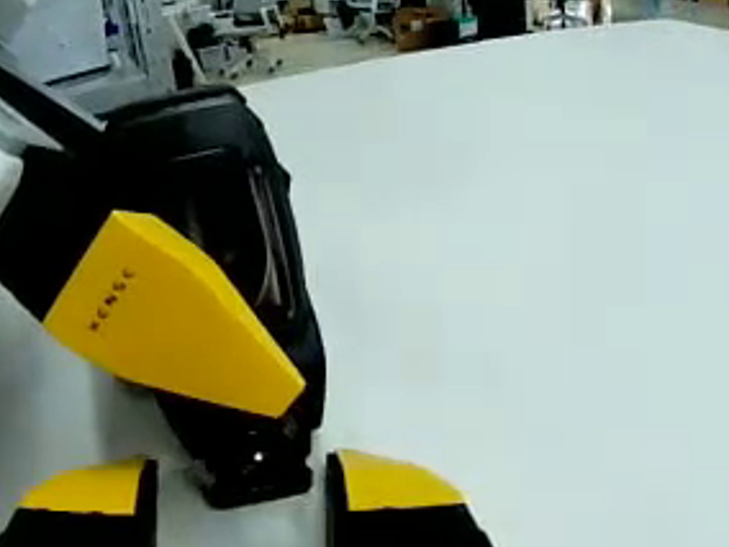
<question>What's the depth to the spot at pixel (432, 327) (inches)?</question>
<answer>Around 7.1 in.</answer>
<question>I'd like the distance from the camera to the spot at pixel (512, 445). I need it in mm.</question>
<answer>136 mm from the camera.</answer>
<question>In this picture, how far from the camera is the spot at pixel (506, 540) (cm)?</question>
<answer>11.2 cm, roughly.</answer>
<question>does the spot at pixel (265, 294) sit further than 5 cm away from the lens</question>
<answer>Yes.</answer>
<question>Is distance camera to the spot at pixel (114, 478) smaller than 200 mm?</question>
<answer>Yes.</answer>
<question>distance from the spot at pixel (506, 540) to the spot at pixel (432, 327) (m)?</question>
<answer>It comes to 0.083 m.</answer>
